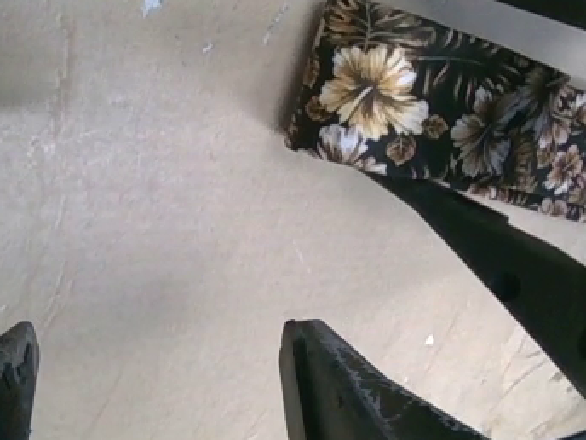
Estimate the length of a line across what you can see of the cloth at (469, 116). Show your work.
Real span ≈ 4.0 cm
Endpoints: (450, 184), (491, 43)
Span in the image = √((491 − 450)² + (184 − 43)²) = 147 px
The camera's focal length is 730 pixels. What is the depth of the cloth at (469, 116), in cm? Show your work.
Distance = focal length × real span / span in the image = 730 × 4.0 / 147 = 19.9 cm
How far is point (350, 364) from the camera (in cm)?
11.8
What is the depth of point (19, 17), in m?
0.174
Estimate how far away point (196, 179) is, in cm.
22.2
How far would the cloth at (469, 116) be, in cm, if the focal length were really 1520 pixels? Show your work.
Distance = focal length × real span / span in the image = 1520 × 4.0 / 147 = 41.4 cm
